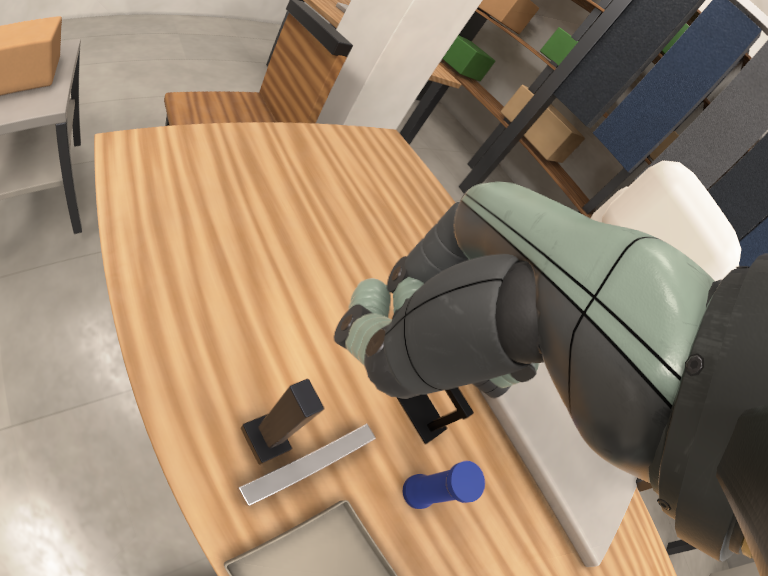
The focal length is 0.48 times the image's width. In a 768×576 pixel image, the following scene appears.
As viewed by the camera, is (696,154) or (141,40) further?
(141,40)

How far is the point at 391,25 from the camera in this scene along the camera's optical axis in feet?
3.477

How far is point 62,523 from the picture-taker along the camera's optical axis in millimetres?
633

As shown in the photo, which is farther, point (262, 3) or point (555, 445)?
point (262, 3)

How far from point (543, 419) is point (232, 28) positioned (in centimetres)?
400.6

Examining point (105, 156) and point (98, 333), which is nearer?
point (105, 156)

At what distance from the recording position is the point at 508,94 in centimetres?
324.4

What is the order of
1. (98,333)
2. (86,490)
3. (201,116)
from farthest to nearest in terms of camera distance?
(201,116) > (98,333) > (86,490)

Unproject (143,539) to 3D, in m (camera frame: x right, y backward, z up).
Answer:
(-0.728, -0.754, -0.762)

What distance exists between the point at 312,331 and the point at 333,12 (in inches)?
90.76

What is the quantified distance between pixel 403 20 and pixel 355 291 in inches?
49.20

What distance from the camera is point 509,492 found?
60.7 centimetres

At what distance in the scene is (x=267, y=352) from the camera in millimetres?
555

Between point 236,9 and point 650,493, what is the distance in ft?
19.061

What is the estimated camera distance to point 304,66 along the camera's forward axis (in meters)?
1.100

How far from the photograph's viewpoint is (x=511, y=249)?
0.099 metres

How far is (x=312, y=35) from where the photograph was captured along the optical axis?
3.385 ft

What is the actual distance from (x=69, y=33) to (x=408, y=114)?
10.780ft

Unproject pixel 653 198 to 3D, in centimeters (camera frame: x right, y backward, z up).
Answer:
(39.0, -41.9, 12.9)

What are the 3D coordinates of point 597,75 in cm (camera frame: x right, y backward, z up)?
(134.9, -177.0, 134.3)

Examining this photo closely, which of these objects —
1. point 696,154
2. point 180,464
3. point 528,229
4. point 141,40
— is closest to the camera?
point 528,229

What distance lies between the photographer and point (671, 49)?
1.354 meters

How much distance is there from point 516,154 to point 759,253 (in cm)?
252.0
